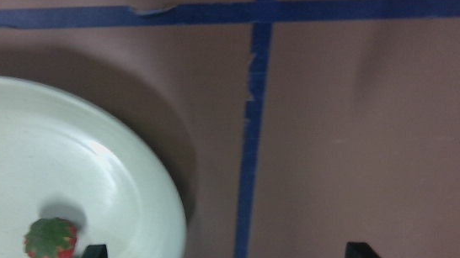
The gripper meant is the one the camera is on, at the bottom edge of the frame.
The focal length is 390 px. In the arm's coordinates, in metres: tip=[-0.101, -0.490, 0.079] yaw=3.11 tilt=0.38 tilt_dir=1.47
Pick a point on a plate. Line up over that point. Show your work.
Plate: pixel (17, 151)
Spot straight below the gripper: (222, 144)
Error right in the image ≈ -0.118 m
Error up in the image ≈ 0.000 m
Image right, in the arm's axes = (cos(yaw), sin(yaw)) = (cos(3.11), sin(3.11)) = (-1.000, 0.032)
Image up, in the arm's axes = (-sin(yaw), cos(yaw)) = (-0.032, -1.000)
Move = error right × image right + error up × image up = -0.118 × (-1.000, 0.032) + 0.000 × (-0.032, -1.000) = (0.118, -0.004) m
New position = tip + move = (-0.101, -0.490) + (0.118, -0.004) = (0.017, -0.494) m
Distance to move = √(0.118² + (-0.004)²) = 0.118 m
Lined up to begin with (within 0.02 m)? 0.118 ≥ 0.02, so no
